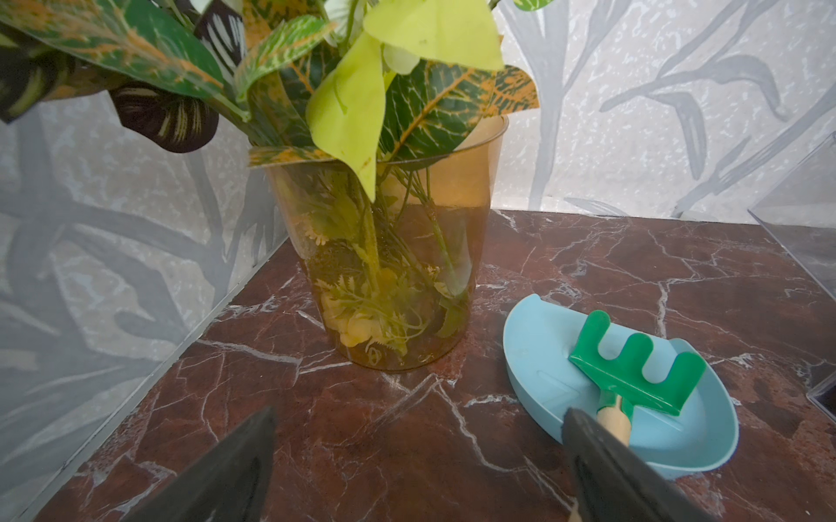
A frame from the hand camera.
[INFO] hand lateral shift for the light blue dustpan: right by 172 millimetres
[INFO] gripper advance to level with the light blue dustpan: 55 millimetres
